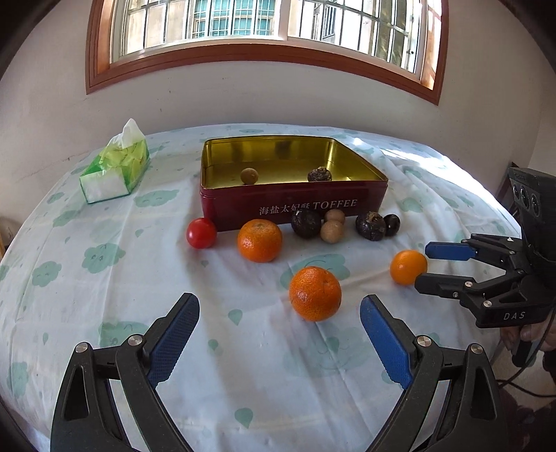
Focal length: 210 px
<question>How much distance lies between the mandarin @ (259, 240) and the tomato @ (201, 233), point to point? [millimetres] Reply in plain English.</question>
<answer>Looks like 57 millimetres.</answer>
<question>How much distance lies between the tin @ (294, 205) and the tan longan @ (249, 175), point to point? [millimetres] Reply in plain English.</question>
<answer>Looks like 97 millimetres.</answer>
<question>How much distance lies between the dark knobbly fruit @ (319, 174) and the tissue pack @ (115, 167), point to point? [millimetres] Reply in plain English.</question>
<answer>Looks like 312 millimetres.</answer>
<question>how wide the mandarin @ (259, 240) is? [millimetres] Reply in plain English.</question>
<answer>41 millimetres</answer>
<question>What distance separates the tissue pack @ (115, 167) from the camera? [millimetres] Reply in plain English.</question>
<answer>That's 239 millimetres.</answer>
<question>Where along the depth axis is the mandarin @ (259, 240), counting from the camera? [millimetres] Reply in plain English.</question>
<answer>About 182 millimetres.</answer>
